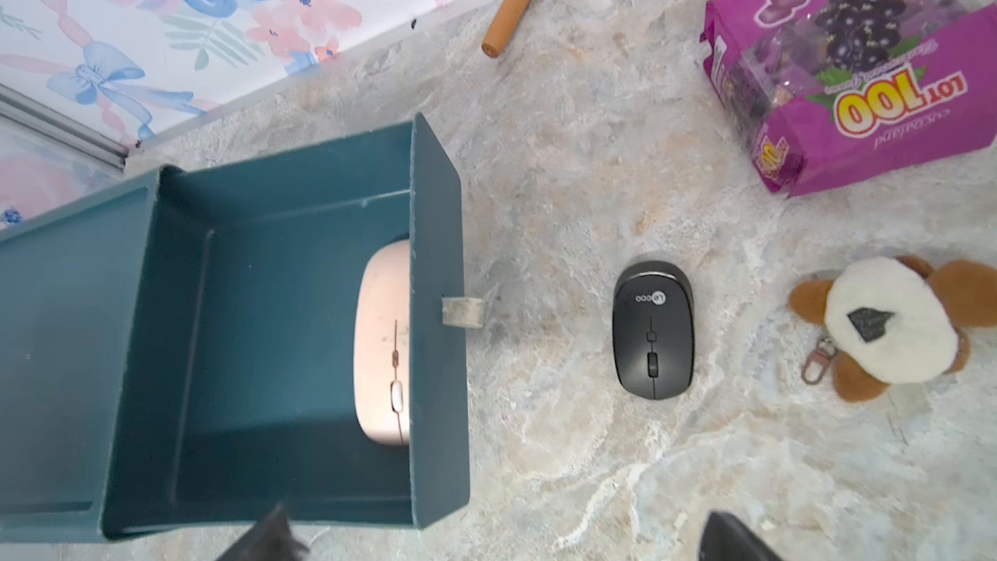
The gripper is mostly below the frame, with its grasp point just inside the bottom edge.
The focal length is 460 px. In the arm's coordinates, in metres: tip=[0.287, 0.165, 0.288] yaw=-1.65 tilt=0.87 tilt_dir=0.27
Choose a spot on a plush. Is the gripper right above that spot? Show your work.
Plush: at (903, 322)
Spot straight below the gripper: (647, 476)
Gap right in the picture ≈ 0.164 m
Gap up in the picture ≈ 0.088 m
Picture right, in the arm's axes = (cos(yaw), sin(yaw)) = (cos(-1.65), sin(-1.65)) = (-0.079, -0.997)
Picture up, in the arm's axes = (-sin(yaw), cos(yaw)) = (0.997, -0.079)
Move = gap right × picture right + gap up × picture up = 0.164 × (-0.079, -0.997) + 0.088 × (0.997, -0.079) = (0.075, -0.170) m
New position = tip + move = (0.287, 0.165) + (0.075, -0.170) = (0.362, -0.005) m
Length of the move = √(0.075² + (-0.170)²) = 0.186 m
Lined up (within 0.02 m)? 0.186 ≥ 0.02, so no
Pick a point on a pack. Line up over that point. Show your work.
Pack: at (860, 67)
Spot straight below the gripper: (647, 476)
Gap right in the picture ≈ 0.166 m
Gap up in the picture ≈ 0.245 m
Picture right, in the arm's axes = (cos(yaw), sin(yaw)) = (cos(-1.65), sin(-1.65)) = (-0.079, -0.997)
Picture up, in the arm's axes = (-sin(yaw), cos(yaw)) = (0.997, -0.079)
Move = gap right × picture right + gap up × picture up = 0.166 × (-0.079, -0.997) + 0.245 × (0.997, -0.079) = (0.231, -0.185) m
New position = tip + move = (0.287, 0.165) + (0.231, -0.185) = (0.518, -0.020) m
Length of the move = √(0.231² + (-0.185)²) = 0.296 m
Lined up before moving (within 0.02 m)? 0.296 ≥ 0.02, so no
